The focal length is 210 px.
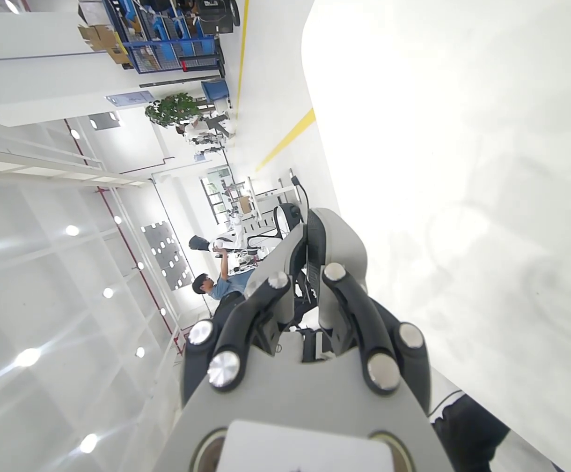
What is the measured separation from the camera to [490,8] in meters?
0.119

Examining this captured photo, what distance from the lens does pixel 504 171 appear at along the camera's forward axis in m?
0.146

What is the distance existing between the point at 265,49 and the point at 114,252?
5585mm

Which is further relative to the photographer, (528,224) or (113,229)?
(113,229)

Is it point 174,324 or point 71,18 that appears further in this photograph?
point 174,324

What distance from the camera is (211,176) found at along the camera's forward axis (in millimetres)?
6230

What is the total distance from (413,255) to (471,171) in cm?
13.7

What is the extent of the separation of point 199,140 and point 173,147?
0.749 metres

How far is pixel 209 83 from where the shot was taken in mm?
4378

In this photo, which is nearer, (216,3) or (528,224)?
(528,224)

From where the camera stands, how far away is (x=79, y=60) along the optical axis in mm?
3721

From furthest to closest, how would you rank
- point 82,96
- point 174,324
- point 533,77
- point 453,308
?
1. point 174,324
2. point 82,96
3. point 453,308
4. point 533,77

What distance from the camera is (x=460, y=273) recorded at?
21.7 centimetres

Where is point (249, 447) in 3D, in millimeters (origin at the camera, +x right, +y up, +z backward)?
(-7, -45, -49)

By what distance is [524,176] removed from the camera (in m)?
0.136

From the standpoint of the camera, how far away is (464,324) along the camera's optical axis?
0.237 metres

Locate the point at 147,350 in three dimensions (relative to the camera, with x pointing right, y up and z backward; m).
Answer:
(-3.004, -2.498, -5.185)

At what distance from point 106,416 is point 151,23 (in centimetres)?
660.8

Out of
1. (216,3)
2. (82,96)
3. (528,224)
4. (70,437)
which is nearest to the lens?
(528,224)

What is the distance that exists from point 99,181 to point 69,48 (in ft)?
8.892

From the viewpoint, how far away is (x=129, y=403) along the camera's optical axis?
174.29 inches

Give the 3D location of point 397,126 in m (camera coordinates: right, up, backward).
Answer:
(0.133, 0.130, -0.224)

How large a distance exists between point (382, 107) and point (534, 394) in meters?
0.338
